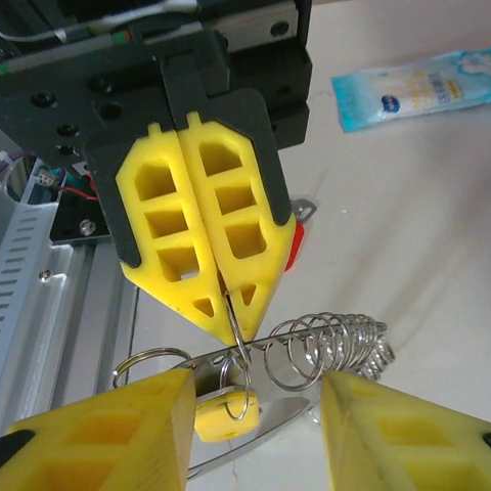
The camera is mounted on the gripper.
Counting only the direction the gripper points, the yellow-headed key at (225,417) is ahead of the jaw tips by 0.3 in.
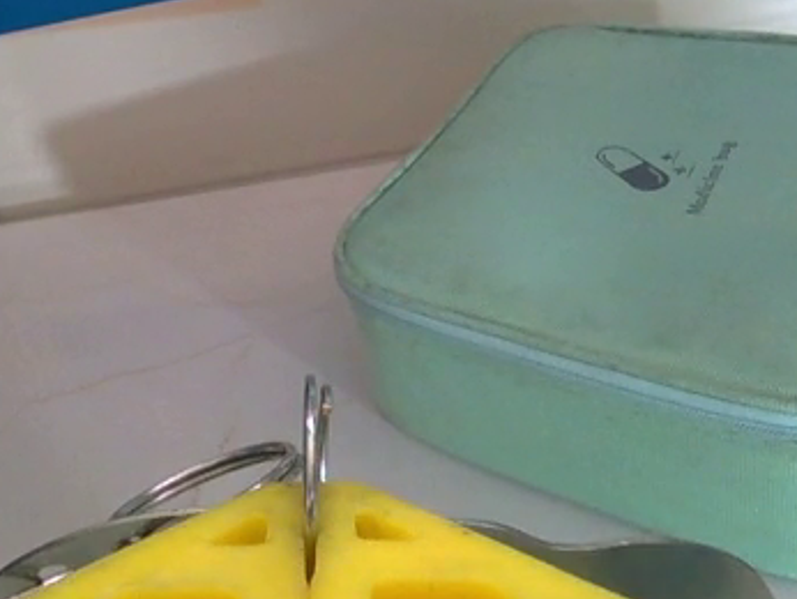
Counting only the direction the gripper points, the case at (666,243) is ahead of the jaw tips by 9.8 in.
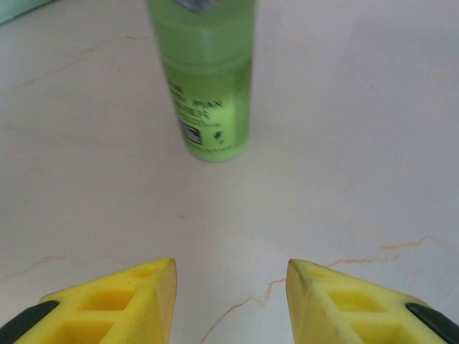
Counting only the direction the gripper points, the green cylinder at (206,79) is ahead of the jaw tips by 2.7 in.
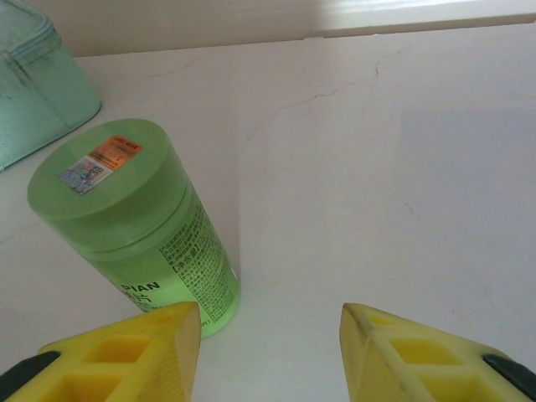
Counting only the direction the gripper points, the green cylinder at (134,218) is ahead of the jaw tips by 0.8 in.
